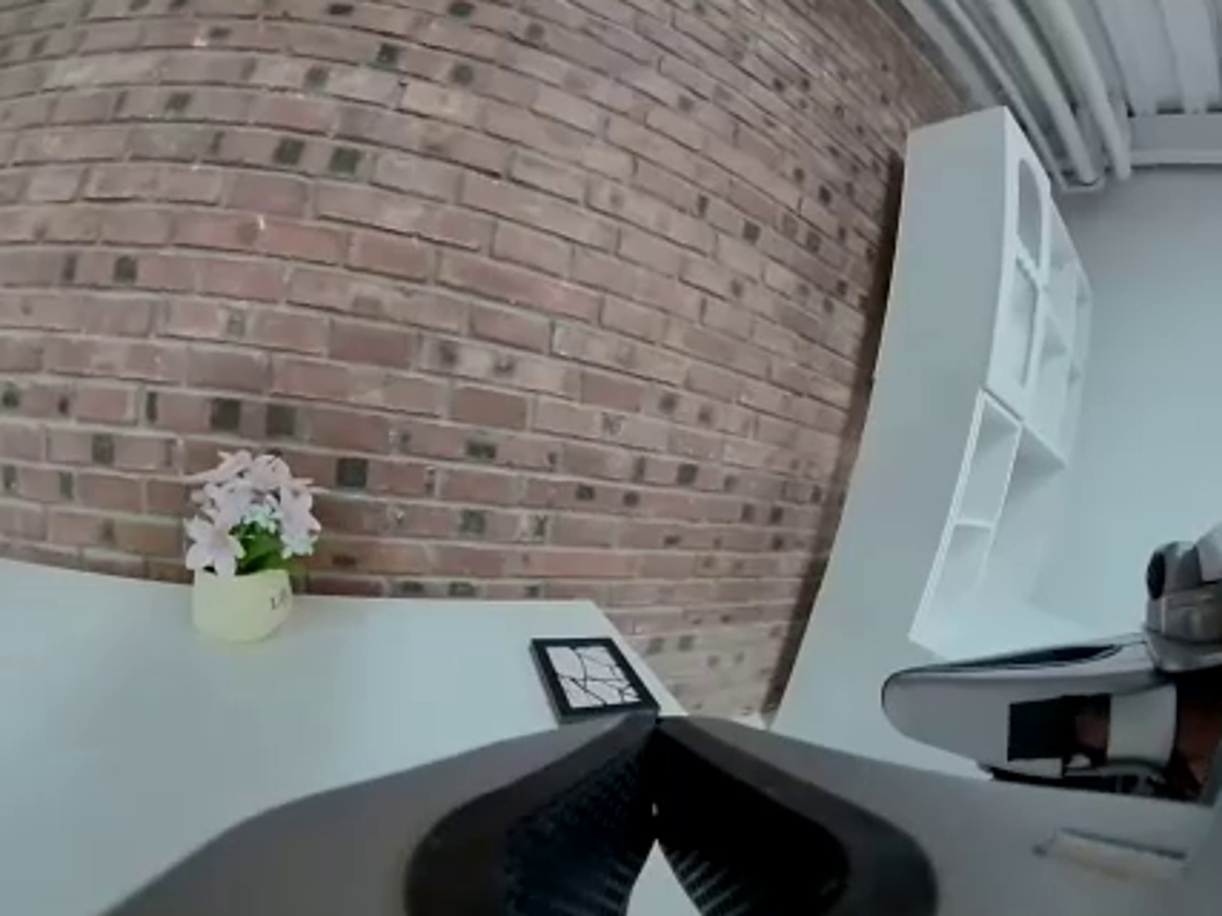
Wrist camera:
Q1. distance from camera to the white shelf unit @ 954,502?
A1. About 70.9 cm

